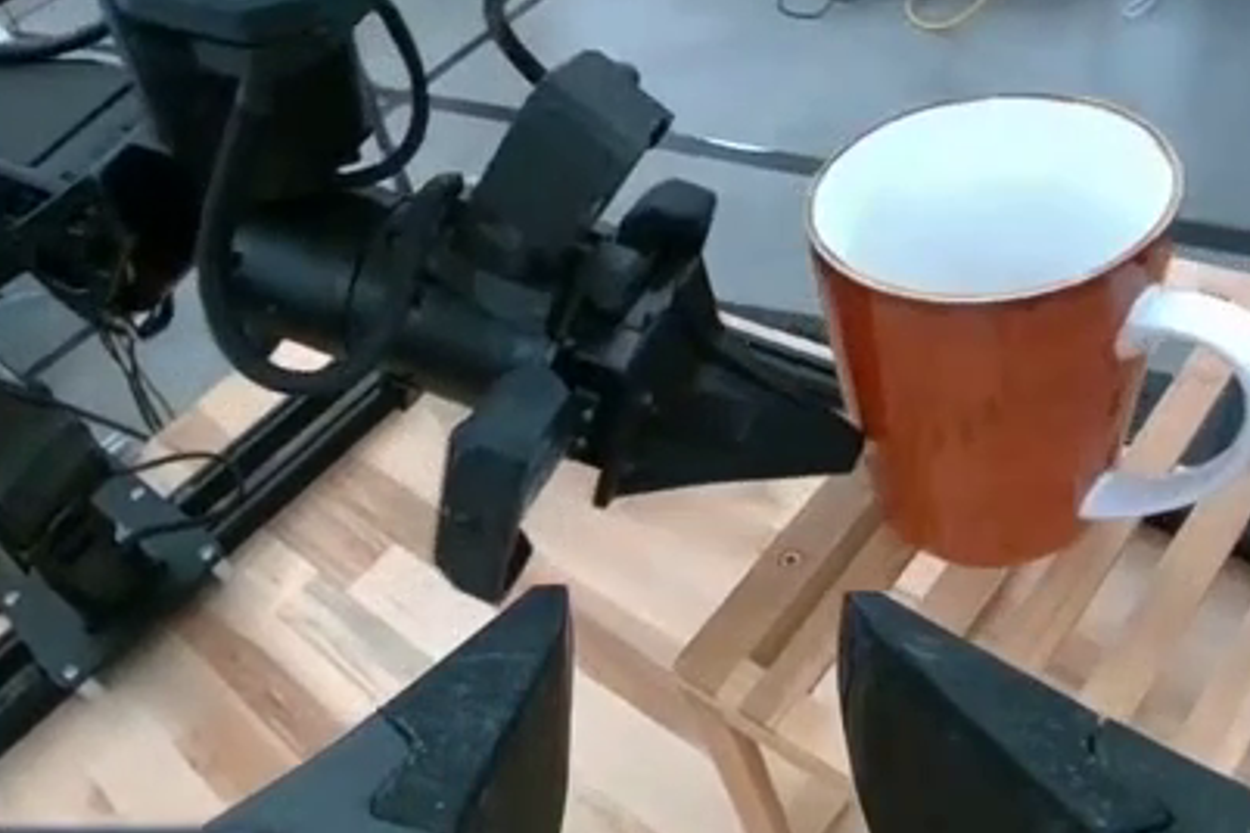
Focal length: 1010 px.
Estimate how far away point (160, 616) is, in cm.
66.5
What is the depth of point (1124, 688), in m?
0.284
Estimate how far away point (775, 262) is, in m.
2.283
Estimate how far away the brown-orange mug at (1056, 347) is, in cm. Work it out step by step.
True size ≈ 12.8 cm
Edges: (975, 102), (1114, 518)
Apparent size = √((1114 - 975)² + (518 - 102)²) = 439 px
Distance = focal length × true size / apparent size = 1010 × 12.8 / 439 = 29.4 cm
